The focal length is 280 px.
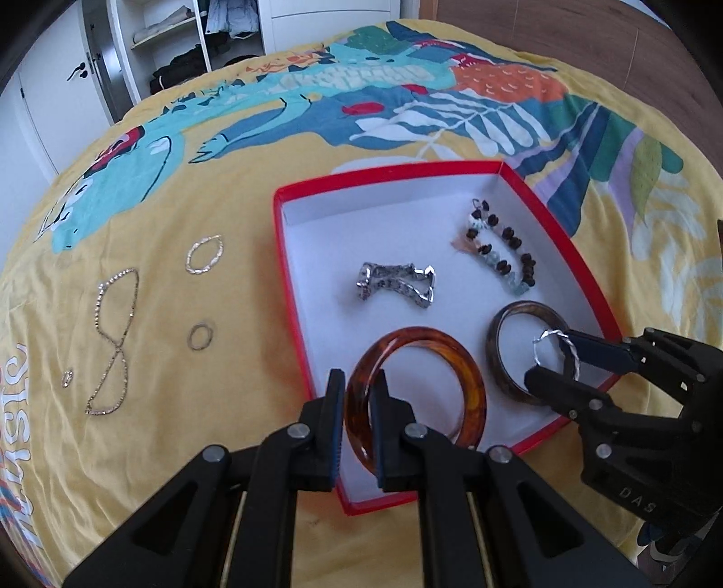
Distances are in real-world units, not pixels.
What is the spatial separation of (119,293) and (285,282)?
186mm

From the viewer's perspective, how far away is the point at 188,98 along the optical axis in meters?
0.45

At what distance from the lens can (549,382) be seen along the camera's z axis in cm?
11.4

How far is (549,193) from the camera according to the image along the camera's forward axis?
0.23 metres

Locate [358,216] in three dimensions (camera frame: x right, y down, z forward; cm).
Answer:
(0.0, -7.1, 21.4)

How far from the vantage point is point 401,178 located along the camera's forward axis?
20.2cm

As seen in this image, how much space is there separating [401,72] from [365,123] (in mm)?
333

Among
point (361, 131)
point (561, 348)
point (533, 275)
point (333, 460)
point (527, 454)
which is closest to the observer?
point (333, 460)

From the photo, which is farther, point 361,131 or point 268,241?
point 361,131

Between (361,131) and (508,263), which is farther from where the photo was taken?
(361,131)

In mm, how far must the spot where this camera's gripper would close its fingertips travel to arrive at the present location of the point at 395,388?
33

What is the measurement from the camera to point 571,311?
0.17 meters

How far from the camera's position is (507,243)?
0.20 metres

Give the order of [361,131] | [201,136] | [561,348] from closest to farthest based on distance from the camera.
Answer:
[561,348] → [361,131] → [201,136]

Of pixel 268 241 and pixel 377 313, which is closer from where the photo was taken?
pixel 377 313

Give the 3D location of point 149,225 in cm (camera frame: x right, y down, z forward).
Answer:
(-22.3, -8.5, 22.8)

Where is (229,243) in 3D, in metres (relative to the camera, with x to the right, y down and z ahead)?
(-0.106, -0.051, 0.209)

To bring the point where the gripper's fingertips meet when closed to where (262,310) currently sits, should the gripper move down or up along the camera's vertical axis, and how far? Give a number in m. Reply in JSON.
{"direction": "up", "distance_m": 0.031}

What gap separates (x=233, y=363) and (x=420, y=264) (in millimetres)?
144

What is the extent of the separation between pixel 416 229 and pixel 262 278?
12.3 cm

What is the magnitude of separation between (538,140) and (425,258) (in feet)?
1.01

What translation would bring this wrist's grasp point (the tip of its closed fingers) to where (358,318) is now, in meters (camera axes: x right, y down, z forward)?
(0.000, -0.027, 0.044)

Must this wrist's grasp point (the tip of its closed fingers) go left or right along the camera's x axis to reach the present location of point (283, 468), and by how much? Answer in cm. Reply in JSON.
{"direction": "left", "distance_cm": 1.9}

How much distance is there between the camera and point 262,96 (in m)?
0.39

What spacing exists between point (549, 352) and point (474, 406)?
9.1cm

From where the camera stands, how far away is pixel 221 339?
16.8cm

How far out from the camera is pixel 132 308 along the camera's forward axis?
0.18m
